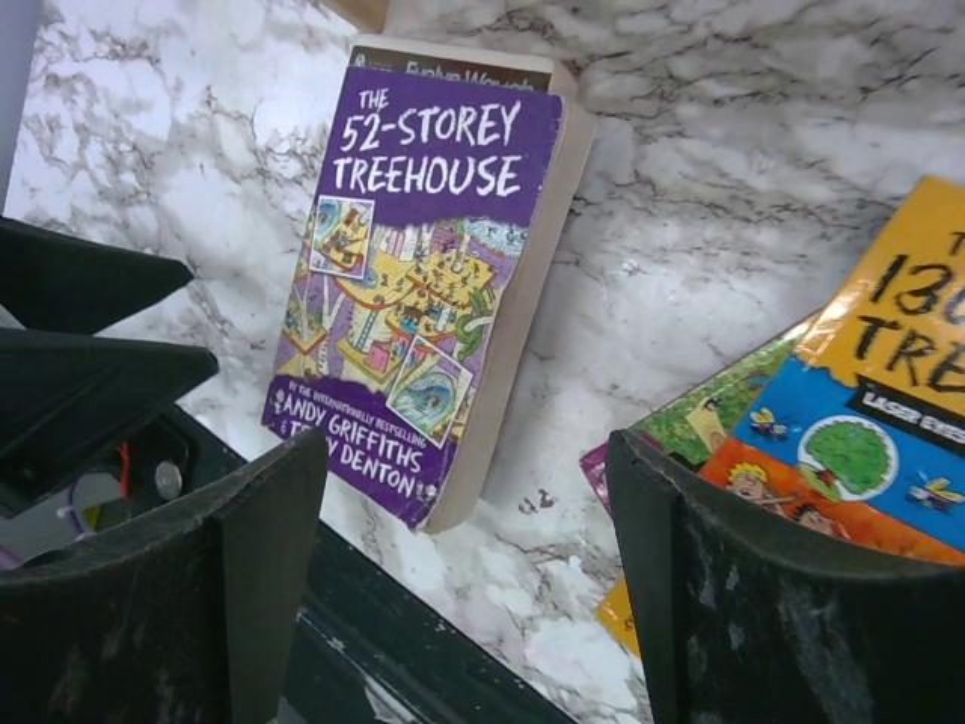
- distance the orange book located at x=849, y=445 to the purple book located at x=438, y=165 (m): 0.197
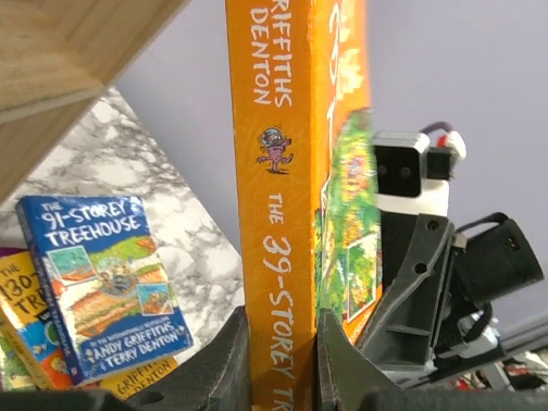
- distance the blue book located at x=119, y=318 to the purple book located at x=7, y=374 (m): 0.107
